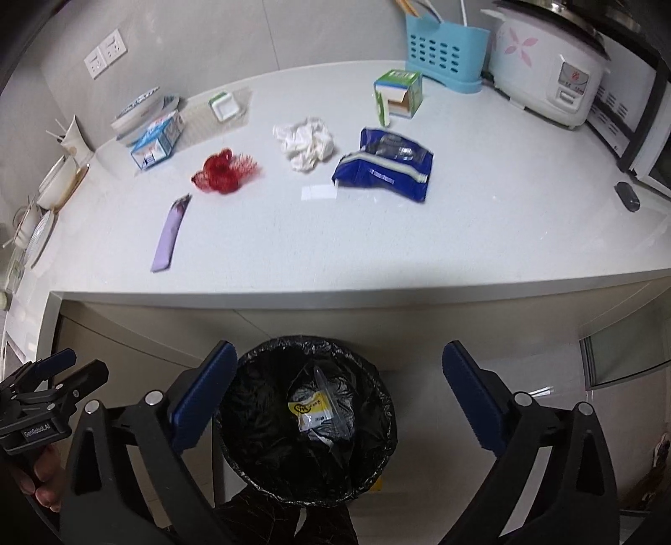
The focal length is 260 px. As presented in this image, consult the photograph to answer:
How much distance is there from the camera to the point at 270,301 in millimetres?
209

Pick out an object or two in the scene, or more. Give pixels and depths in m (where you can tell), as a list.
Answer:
- milk carton [157,140]: 0.284 m
- blue packet [386,167]: 0.220 m
- yellow-and-white wrapper [312,409]: 0.543 m
- purple wrapper [169,234]: 0.237 m
- light-blue utensil basket [444,52]
- small green-and-white box [399,94]: 0.266 m

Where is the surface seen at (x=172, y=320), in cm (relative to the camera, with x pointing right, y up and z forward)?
(-28.6, -8.0, 36.4)

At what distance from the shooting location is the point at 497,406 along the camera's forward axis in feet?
0.203

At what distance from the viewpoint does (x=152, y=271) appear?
0.718 feet

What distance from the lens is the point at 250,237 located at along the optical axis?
0.727 feet

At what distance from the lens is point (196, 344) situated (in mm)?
546

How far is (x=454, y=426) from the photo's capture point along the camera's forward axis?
81.6 centimetres

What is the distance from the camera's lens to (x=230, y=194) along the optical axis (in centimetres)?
25.4

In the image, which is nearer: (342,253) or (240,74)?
(342,253)

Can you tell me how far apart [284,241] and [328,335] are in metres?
0.203

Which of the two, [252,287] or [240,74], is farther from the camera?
[240,74]

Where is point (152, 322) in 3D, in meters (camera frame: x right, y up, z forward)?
(-0.359, -0.092, 0.388)

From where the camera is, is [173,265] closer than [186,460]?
Yes

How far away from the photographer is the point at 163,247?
0.752 ft

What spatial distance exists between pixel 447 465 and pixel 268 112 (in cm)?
120.5

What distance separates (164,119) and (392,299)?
1.584ft

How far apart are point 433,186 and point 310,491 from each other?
454 mm
